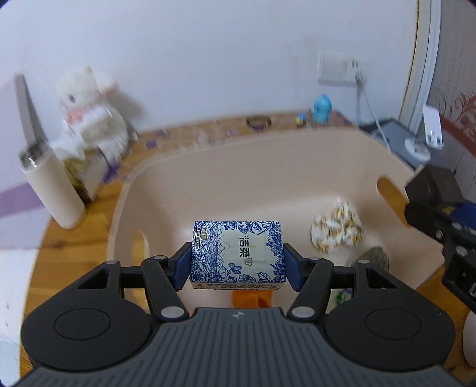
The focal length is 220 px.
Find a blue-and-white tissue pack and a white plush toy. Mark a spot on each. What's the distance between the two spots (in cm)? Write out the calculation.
Blue-and-white tissue pack: at (238, 253), depth ≈ 13.7 cm
White plush toy: at (89, 119), depth ≈ 35.2 cm
Difference in the image plane ≈ 35.2 cm
Depth difference = 35.2 - 13.7 = 21.5 cm
Straight-line distance = √(difference in the image plane² + depth difference²) = √(35.2² + 21.5²) = 41.2 cm
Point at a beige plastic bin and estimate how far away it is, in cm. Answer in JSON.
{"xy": [167, 179], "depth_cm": 24.1}
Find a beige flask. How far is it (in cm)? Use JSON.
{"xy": [52, 190], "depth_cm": 25.8}
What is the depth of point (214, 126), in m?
0.528
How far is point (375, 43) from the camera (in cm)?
45.0
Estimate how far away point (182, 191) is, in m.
0.259
